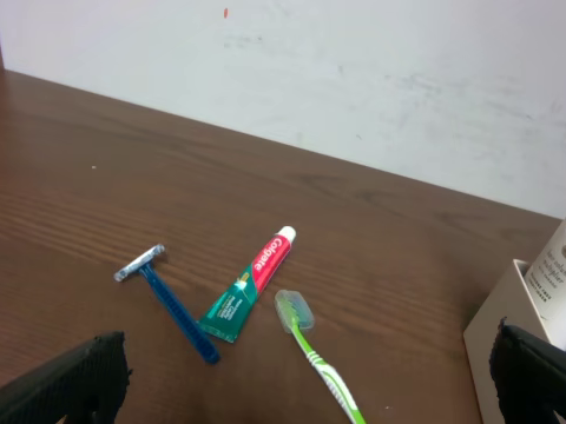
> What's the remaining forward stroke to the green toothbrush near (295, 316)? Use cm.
It's 17.3 cm.
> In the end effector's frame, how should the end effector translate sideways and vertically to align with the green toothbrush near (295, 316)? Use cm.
It's 0.5 cm left and 14.2 cm down.
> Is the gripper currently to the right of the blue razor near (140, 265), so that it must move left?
yes
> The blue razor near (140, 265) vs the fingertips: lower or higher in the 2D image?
The blue razor near (140, 265) is higher in the 2D image.
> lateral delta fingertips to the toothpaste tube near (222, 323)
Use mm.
Maybe 61 mm left.
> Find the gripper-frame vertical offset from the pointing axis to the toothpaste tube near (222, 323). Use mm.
Move the gripper 132 mm down.
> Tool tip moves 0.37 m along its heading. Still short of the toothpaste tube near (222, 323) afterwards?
no
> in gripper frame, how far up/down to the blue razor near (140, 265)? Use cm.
You'd move 11.2 cm down.
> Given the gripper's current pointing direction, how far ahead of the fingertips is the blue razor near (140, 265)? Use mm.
Still 202 mm.
